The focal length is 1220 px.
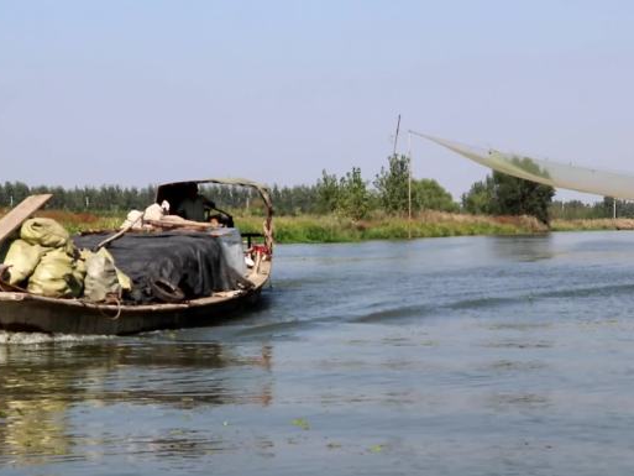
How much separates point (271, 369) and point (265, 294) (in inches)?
427

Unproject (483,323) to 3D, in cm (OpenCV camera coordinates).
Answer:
(257, 132, 1889)

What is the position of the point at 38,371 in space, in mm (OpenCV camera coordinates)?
(-2897, 1391, 12723)

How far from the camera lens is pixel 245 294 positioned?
19571mm

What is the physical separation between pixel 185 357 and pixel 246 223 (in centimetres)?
3767

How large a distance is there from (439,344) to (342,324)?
10.9 feet

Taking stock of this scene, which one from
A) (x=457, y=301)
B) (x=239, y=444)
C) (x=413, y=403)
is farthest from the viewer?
(x=457, y=301)

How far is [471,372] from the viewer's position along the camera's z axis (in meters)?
12.8

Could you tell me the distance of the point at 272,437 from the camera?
363 inches

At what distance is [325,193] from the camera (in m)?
74.6

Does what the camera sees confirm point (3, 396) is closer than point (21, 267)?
Yes

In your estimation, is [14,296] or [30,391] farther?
[14,296]

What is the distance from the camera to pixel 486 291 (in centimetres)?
2498

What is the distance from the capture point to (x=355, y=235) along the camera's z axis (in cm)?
6076

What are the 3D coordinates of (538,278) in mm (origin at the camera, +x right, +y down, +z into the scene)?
(5186, 956, 28707)

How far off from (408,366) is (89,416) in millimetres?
4420

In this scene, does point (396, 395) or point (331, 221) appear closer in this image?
point (396, 395)

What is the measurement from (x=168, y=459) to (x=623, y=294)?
17084 millimetres

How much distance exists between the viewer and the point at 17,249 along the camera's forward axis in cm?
1468

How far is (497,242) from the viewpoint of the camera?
56.6 meters

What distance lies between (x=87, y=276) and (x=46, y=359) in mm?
1760

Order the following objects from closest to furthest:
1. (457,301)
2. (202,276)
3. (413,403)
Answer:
(413,403) < (202,276) < (457,301)

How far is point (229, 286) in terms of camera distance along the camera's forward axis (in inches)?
771
